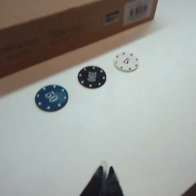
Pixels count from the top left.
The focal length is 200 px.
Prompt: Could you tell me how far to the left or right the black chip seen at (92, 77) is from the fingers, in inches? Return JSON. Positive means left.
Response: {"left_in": 1.5}

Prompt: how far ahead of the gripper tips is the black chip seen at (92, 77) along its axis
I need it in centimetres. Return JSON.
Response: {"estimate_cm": 19.3}

